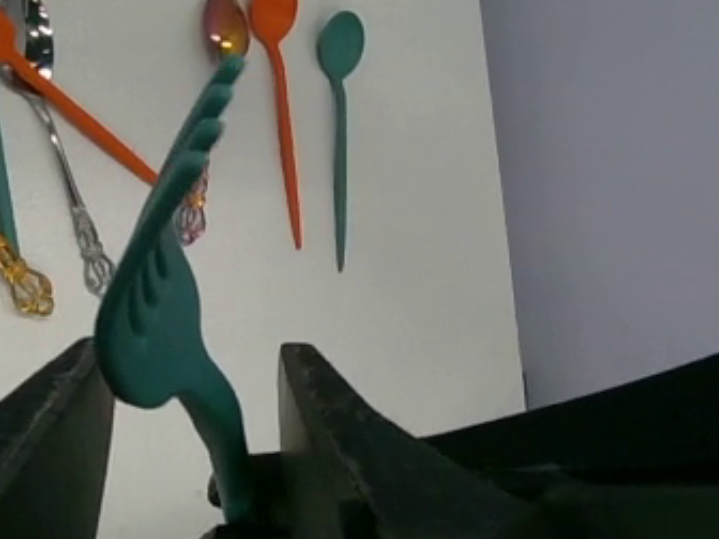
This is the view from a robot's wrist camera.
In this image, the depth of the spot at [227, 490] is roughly fourteen centimetres.
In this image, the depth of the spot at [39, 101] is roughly forty centimetres.
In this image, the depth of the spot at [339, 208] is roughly fifty-seven centimetres.
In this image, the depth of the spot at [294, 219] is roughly fifty-four centimetres.
